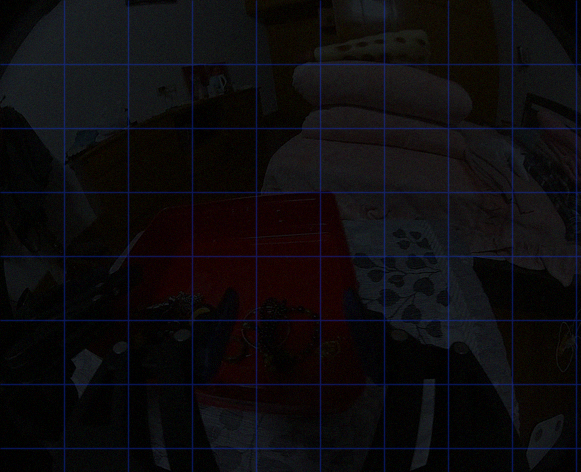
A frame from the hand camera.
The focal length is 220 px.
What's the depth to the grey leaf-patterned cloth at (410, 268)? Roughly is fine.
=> Approx. 0.24 meters.
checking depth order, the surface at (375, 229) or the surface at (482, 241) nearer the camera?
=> The surface at (375, 229).
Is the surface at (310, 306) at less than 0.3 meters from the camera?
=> Yes.
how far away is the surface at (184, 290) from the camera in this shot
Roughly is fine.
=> Approx. 0.26 meters.
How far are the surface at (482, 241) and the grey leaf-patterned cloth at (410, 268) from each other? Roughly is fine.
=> Approx. 0.53 meters.
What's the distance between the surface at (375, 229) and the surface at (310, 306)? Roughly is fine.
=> Approx. 0.15 meters.
